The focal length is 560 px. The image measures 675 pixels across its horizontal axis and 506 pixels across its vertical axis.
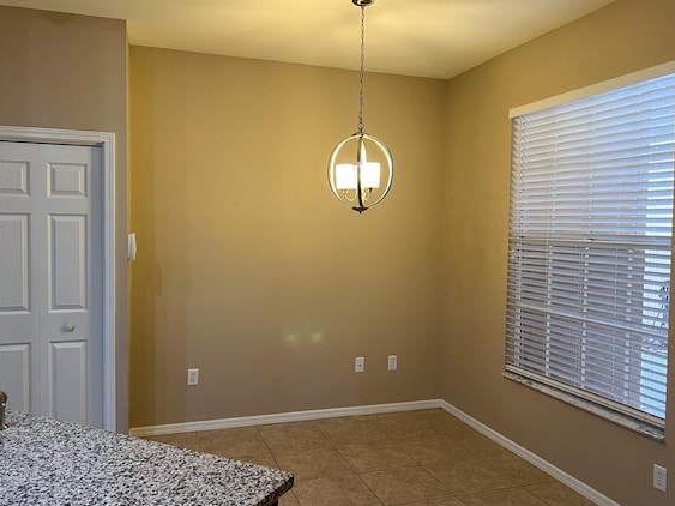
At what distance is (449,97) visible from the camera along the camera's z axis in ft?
15.0

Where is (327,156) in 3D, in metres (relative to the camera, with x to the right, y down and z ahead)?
(-0.07, -0.74, 4.28)

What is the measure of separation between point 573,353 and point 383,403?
1.73 metres

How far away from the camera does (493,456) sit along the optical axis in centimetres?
372

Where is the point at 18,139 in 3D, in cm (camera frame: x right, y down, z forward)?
(-180, -64, 315)

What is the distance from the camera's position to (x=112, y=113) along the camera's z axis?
10.8ft

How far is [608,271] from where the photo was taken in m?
3.02

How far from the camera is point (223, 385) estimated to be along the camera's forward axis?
4099mm

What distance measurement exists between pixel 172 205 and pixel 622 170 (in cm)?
281

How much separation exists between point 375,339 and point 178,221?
5.86 feet

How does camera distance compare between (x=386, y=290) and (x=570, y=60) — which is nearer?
(x=570, y=60)

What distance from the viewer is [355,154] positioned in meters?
4.30

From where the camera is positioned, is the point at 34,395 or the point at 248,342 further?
the point at 248,342

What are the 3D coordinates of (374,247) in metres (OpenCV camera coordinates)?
(0.29, -0.04, 4.45)

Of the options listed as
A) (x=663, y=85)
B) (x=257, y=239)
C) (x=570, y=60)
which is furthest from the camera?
(x=257, y=239)

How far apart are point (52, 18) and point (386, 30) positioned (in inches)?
76.9

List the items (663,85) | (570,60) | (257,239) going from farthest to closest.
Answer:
(257,239)
(570,60)
(663,85)

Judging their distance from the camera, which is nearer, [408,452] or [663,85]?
[663,85]

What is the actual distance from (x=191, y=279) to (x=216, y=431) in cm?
110

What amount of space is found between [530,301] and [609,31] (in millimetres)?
1634

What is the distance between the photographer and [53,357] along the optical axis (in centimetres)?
332

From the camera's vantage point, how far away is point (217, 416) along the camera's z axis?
410cm

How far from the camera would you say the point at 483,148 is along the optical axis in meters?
4.11
